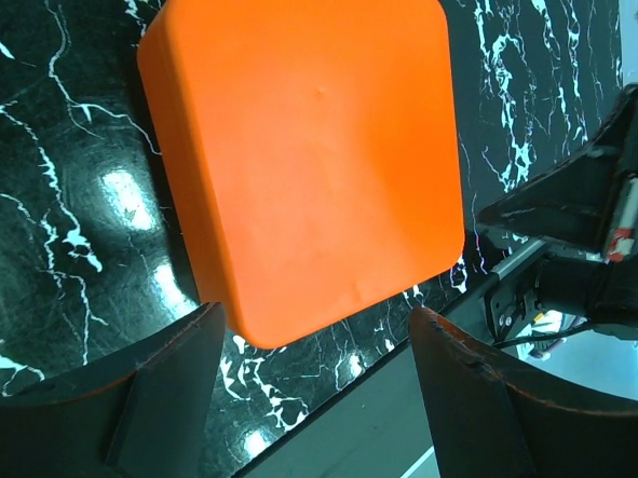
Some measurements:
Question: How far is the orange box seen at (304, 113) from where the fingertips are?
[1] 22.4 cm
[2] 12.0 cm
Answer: 2

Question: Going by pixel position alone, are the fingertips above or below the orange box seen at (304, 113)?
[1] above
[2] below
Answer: 2

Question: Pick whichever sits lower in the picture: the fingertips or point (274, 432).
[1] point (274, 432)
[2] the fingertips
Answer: 1

